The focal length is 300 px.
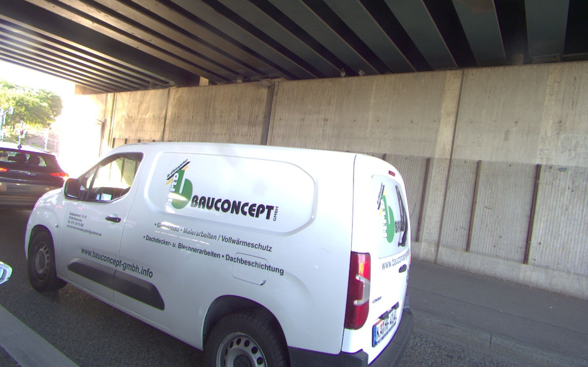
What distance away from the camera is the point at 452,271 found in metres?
6.64

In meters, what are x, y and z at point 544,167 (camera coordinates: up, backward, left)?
(0.49, -6.20, -5.11)

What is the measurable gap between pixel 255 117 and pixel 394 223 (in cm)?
871

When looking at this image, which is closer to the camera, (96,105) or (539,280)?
(539,280)

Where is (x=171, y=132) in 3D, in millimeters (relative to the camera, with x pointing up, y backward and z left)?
(2341, -12491, 5137)

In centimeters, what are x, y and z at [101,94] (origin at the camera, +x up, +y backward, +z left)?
(568, -1829, 1171)

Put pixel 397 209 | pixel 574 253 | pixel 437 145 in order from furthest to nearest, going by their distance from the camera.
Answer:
pixel 437 145 > pixel 574 253 > pixel 397 209

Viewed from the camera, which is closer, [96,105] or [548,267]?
[548,267]

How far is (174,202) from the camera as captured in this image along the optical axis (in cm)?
248

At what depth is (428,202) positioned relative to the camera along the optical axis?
23.8ft

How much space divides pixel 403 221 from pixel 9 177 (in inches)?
299

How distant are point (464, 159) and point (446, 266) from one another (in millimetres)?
2407

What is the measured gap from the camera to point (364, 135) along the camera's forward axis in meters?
8.19

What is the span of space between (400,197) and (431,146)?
5.62m

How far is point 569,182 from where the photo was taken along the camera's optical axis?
19.6 ft

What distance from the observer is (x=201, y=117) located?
1158cm

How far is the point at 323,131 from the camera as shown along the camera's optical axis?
8.84 m

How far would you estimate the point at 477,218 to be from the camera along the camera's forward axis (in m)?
6.75

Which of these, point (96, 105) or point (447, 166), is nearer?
point (447, 166)

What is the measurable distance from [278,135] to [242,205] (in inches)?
305

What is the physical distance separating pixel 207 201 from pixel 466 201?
6.46m

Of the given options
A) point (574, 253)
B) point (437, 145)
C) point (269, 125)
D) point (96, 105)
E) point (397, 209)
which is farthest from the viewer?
point (96, 105)

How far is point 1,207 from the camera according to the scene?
6.00 metres
